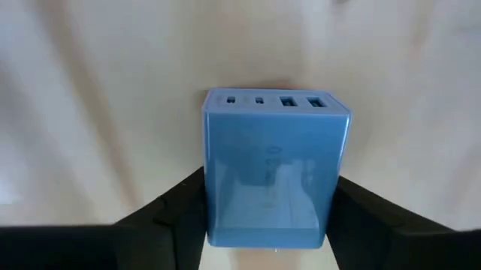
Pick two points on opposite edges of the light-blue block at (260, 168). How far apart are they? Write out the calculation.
Physical size ≈ 4.2 cm
Edges: (205, 167), (339, 170)
Size in pixels = √((339 − 205)² + (170 − 167)²) = 134 px
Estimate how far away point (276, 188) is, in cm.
7.9
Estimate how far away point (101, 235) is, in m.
0.035
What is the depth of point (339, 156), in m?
0.075
